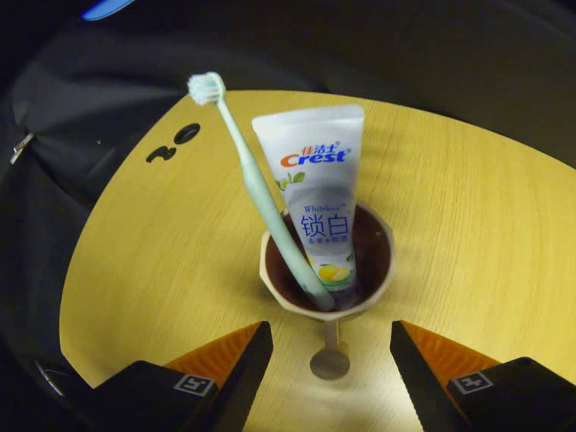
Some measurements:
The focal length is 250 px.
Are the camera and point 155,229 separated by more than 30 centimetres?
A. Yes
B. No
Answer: A. Yes
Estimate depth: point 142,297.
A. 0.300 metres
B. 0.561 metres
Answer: A. 0.300 metres
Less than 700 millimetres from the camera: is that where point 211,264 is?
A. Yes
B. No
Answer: A. Yes
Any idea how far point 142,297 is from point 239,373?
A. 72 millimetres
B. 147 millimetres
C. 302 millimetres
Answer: C. 302 millimetres
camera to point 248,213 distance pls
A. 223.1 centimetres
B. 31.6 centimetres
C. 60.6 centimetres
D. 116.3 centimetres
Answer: B. 31.6 centimetres
